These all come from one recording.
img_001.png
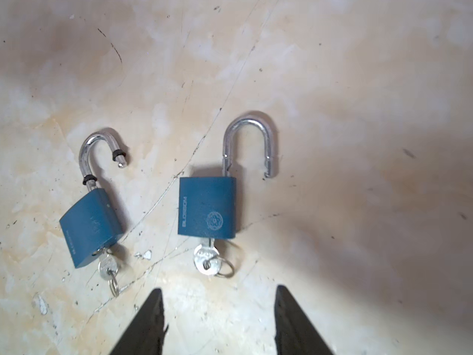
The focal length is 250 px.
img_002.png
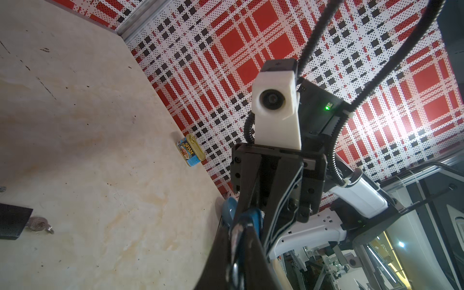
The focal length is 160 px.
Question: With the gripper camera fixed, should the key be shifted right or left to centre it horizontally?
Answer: Right.

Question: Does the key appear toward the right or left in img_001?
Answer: Left.

